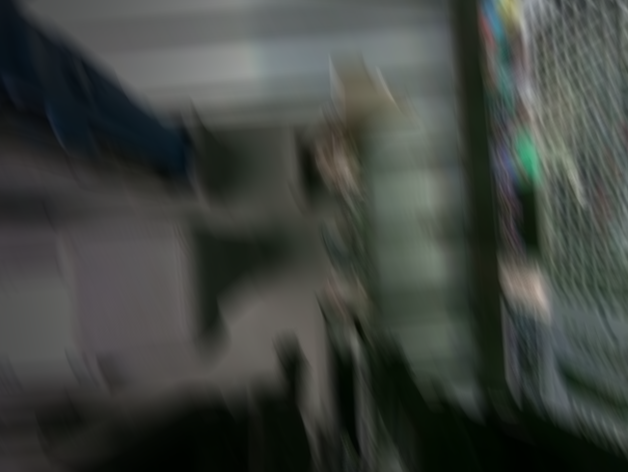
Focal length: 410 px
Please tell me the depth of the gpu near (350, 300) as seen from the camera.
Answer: 0.152 m
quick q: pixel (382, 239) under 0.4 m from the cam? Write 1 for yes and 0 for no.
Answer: 1
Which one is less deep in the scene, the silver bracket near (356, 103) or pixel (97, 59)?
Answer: the silver bracket near (356, 103)
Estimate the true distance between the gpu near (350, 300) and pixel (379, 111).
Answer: 0.075 m
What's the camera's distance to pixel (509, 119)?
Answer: 0.190 m
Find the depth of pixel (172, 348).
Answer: 0.080 m
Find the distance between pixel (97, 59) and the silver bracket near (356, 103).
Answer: 0.196 m
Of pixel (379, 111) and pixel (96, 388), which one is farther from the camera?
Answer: pixel (96, 388)
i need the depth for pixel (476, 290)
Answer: 0.211 m
